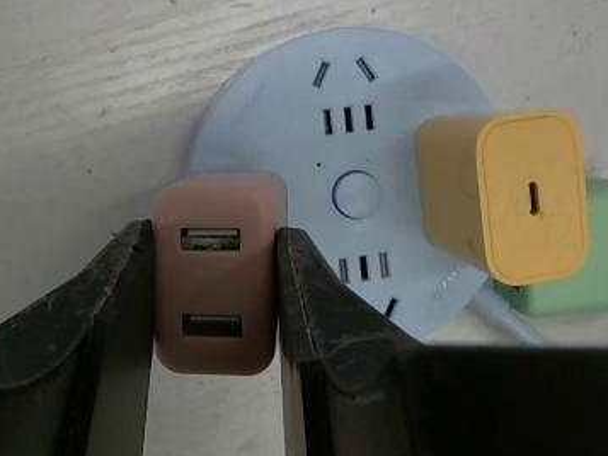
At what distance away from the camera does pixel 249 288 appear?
105 millimetres

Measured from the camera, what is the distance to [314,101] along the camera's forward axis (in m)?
0.196

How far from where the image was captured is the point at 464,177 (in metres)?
0.173

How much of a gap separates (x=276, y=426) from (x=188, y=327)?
75 mm

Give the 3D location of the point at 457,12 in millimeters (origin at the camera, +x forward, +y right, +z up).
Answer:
(230, 53, 74)

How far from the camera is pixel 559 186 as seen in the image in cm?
17.0

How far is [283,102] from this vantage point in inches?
7.64

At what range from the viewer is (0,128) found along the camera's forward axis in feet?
0.676

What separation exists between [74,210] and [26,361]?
5.86 inches

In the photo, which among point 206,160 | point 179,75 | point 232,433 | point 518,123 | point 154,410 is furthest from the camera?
point 179,75

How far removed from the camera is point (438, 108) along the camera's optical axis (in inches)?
8.02

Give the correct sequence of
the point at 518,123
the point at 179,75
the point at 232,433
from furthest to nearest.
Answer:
the point at 179,75, the point at 518,123, the point at 232,433

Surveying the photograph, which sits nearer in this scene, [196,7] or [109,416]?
[109,416]

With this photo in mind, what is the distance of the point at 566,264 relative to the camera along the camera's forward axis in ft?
0.568

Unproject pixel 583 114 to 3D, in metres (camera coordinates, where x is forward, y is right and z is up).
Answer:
(0.244, 0.099, 0.041)

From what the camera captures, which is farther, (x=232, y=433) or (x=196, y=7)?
(x=196, y=7)

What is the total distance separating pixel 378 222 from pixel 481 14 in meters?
0.086

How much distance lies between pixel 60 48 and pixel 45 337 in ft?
0.487

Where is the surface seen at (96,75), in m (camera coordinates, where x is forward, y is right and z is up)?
(0.209, -0.068, 0.049)

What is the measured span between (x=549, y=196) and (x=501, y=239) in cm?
1.6

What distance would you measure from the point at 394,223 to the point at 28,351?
142 millimetres

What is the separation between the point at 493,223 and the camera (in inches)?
6.60
